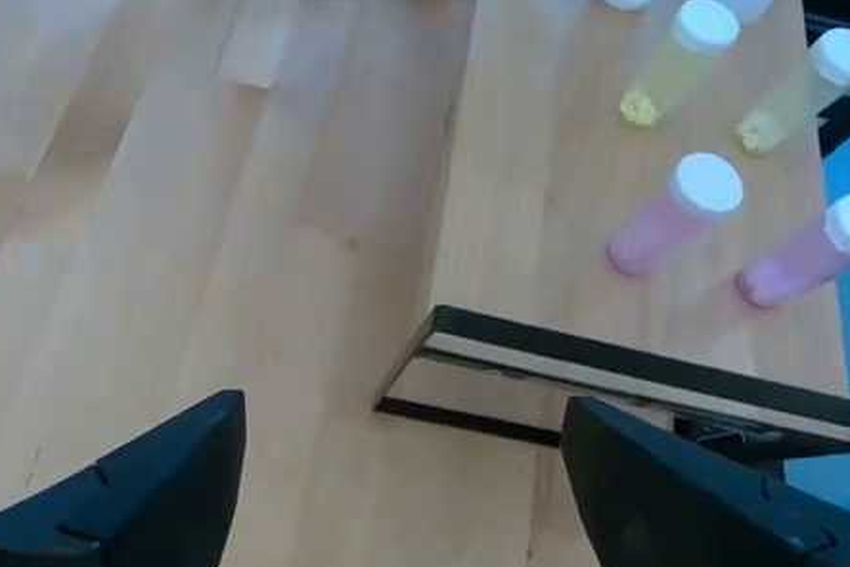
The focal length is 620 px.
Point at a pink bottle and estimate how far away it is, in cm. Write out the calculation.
Pixel: (699, 200)
Endpoints: (622, 271), (728, 165)
Apparent size = √((728 - 622)² + (271 - 165)²) = 150 px
True size ≈ 6.2 cm
Distance = focal length · true size / apparent size = 620 · 6.2 / 150 = 25.6 cm
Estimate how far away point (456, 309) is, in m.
0.235
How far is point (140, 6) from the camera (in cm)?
50.8
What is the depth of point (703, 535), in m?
0.070
